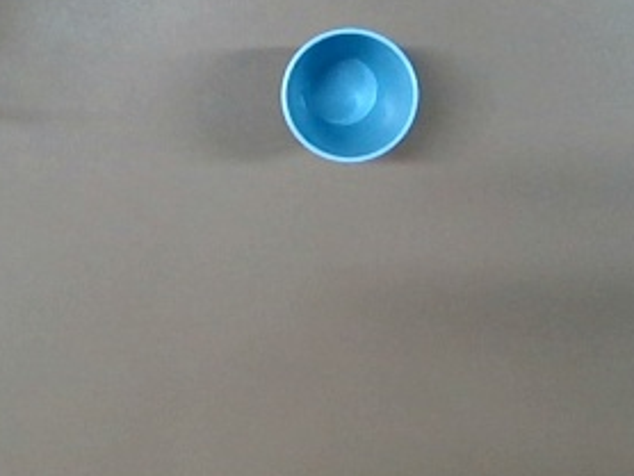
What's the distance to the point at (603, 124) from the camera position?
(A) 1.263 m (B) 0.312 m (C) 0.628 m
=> (C)
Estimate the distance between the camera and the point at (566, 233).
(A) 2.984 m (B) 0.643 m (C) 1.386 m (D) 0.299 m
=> (B)
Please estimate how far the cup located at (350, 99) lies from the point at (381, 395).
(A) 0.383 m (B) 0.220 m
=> (B)
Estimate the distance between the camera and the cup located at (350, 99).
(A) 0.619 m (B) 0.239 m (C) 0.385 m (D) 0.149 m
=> (A)
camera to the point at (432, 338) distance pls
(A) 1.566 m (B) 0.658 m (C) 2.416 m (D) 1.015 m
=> (B)
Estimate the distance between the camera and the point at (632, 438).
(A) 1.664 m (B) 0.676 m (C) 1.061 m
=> (B)
